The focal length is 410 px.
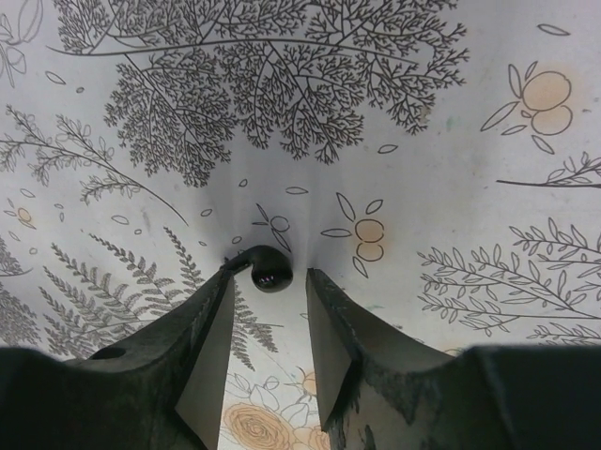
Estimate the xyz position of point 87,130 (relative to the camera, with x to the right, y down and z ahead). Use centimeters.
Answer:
(-8.3, -3.7, 15.2)

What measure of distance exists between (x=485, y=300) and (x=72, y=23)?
0.167 metres

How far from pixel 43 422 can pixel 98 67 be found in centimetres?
13.7

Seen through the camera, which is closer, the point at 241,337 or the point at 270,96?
the point at 270,96

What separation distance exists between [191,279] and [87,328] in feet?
0.285

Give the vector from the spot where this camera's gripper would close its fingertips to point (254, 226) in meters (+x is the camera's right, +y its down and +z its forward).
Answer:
(-0.006, -0.019, 0.001)

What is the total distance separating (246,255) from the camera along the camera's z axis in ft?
0.501

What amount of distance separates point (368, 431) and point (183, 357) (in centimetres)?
3.7

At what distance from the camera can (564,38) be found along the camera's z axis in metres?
0.100

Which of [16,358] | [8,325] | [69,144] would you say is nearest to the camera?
[16,358]

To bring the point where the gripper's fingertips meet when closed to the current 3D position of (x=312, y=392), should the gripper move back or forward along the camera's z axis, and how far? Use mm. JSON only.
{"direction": "forward", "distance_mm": 34}

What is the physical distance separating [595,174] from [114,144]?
0.155m

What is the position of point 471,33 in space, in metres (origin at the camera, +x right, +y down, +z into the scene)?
(0.042, -0.048, 0.104)

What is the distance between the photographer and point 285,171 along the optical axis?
136 mm

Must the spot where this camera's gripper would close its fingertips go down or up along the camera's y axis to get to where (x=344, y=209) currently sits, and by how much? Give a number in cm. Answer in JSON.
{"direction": "up", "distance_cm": 2.5}

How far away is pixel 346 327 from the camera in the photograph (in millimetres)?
91

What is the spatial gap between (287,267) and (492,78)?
0.086 metres

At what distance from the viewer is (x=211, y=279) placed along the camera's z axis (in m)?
0.130

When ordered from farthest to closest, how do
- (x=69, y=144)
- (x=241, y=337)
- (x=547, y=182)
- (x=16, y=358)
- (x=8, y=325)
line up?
(x=8, y=325) → (x=241, y=337) → (x=69, y=144) → (x=547, y=182) → (x=16, y=358)

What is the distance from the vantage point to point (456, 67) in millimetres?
108

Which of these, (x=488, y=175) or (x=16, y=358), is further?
(x=488, y=175)

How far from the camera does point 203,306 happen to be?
4.06 inches

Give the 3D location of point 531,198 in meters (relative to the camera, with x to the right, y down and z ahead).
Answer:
(0.065, -0.007, 0.118)

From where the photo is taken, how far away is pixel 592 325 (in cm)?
13.1

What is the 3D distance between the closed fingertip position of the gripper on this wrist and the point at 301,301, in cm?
1.9

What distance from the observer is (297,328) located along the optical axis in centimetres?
16.7

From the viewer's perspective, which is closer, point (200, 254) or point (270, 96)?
point (270, 96)
